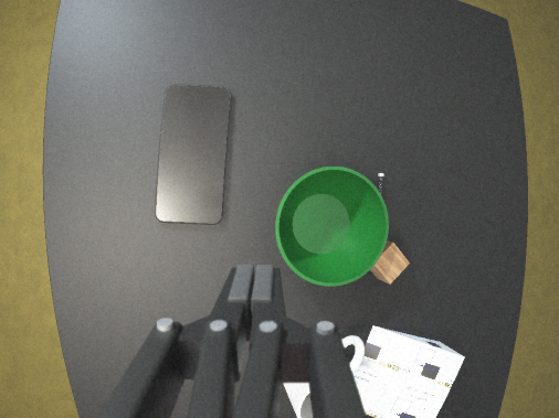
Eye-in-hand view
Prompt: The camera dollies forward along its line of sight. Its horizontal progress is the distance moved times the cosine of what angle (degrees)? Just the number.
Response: 79

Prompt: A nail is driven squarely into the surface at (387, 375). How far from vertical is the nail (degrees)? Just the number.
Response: 27

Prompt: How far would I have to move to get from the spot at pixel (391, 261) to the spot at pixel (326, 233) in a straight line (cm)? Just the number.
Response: 7.9

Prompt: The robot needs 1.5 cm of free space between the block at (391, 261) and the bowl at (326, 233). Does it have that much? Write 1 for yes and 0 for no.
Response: 0

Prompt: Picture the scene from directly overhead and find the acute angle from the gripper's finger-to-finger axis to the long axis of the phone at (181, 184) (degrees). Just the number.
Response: 86

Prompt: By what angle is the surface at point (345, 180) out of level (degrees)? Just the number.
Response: 65

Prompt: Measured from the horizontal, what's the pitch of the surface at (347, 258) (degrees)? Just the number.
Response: 58

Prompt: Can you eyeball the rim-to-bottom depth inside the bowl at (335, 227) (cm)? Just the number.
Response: 4.4

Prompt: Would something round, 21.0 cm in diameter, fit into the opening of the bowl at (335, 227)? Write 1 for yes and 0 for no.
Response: 0

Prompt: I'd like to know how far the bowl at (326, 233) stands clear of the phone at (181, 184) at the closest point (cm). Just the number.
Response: 5.9

